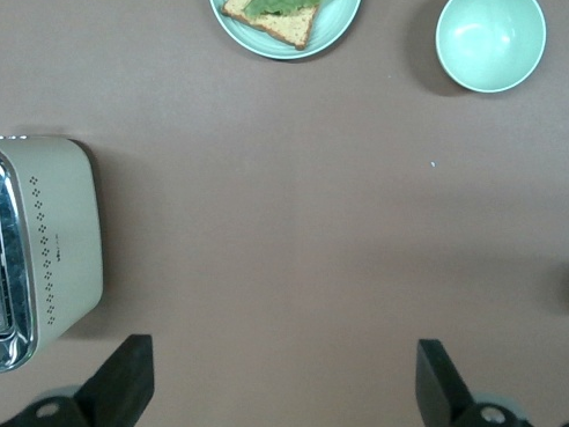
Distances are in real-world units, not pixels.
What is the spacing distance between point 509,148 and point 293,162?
0.298 meters

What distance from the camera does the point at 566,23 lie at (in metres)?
0.557

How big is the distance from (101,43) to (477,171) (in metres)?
0.540

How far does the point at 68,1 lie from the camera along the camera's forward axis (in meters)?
0.599

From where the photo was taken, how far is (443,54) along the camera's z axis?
54.7 cm

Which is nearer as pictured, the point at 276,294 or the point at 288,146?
the point at 288,146

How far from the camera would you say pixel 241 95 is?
1.987 feet

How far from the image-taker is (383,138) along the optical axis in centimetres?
60.2

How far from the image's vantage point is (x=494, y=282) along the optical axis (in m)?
0.628

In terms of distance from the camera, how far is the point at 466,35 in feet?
1.831

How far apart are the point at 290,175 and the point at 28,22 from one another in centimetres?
40.7

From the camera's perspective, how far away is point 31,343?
1.654 ft

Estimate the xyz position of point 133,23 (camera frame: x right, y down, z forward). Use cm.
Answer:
(-20.1, -25.4, 59.8)

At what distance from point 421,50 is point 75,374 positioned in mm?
683

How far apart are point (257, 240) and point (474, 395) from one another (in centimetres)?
39.8

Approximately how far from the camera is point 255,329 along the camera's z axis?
2.182ft

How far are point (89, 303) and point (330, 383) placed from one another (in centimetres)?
35.8

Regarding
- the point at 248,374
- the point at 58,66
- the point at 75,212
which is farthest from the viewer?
the point at 248,374

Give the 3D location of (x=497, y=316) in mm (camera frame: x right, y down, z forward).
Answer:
(310, 149, 636)

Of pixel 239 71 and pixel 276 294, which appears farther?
pixel 276 294

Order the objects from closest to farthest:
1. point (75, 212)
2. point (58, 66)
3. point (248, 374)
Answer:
point (75, 212)
point (58, 66)
point (248, 374)

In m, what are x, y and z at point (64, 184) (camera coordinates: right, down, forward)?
(-0.264, -0.036, 0.553)

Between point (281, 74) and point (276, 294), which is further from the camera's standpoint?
point (276, 294)
